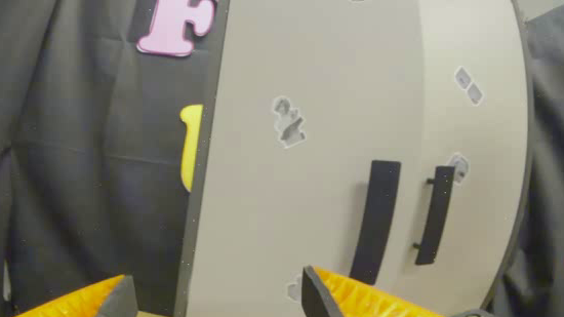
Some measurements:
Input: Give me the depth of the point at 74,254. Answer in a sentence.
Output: It's 836mm away.
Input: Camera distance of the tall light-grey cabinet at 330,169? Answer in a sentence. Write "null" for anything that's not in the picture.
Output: That's 415mm.
